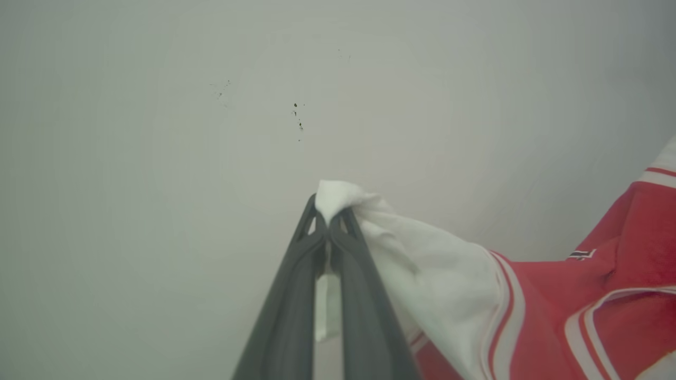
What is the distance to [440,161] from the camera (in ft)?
1.267

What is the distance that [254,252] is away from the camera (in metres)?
0.350

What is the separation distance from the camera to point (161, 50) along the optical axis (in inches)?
11.88

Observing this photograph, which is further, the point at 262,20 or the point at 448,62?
the point at 448,62

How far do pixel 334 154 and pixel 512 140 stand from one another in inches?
11.47

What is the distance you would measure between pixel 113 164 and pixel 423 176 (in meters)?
0.410

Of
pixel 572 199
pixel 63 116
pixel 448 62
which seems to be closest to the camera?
pixel 63 116

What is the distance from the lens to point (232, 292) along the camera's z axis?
1.153 feet

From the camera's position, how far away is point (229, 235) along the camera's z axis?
34.2 centimetres

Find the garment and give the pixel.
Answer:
[554,295]

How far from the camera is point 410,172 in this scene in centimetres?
37.9

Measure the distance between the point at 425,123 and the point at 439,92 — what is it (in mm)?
51

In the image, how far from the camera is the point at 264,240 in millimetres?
351

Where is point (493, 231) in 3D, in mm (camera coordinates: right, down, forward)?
(260, 81, 418)

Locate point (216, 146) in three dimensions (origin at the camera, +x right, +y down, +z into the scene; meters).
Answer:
(-0.151, -0.045, 0.327)

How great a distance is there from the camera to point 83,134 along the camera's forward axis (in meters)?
0.296

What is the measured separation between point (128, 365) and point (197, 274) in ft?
0.545
